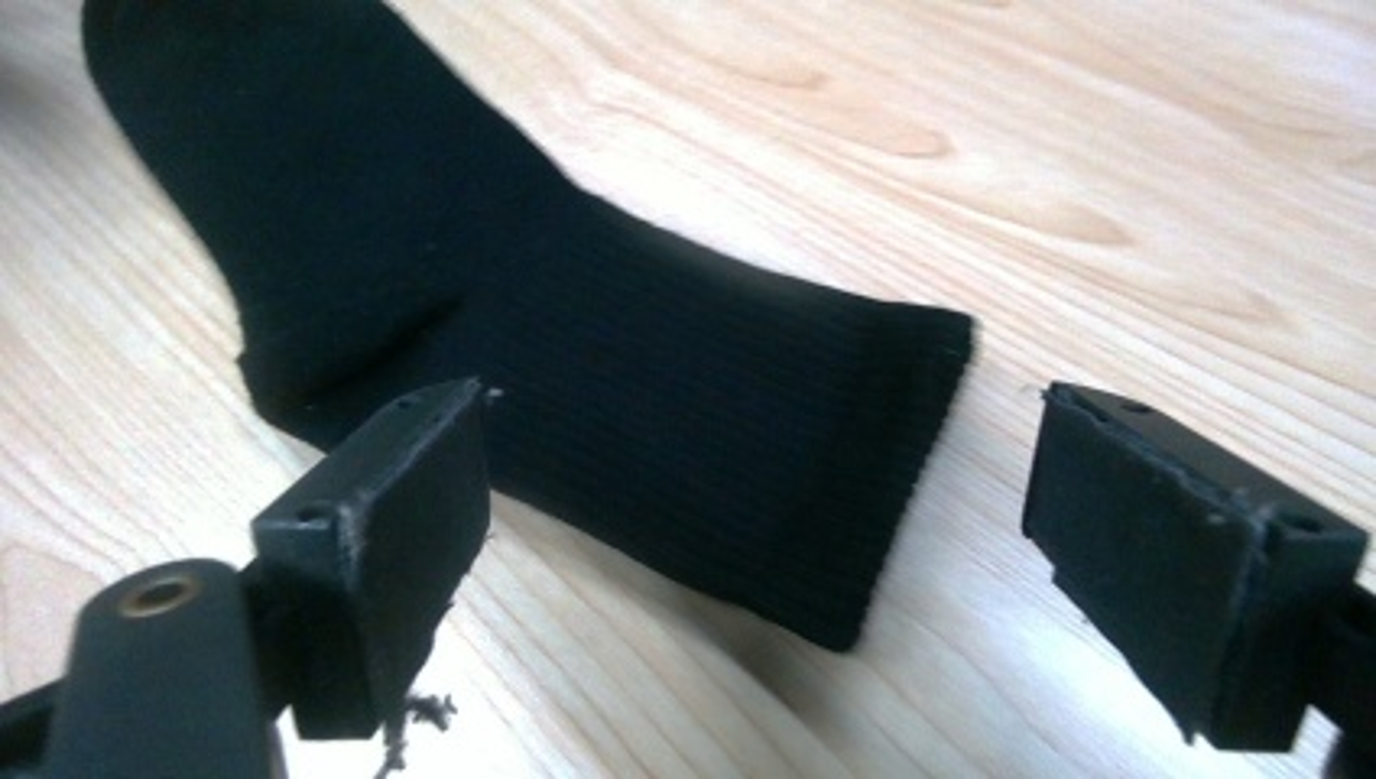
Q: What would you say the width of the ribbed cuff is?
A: I'd say 10.1 cm.
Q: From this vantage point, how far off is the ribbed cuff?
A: About 15.8 cm from the camera.
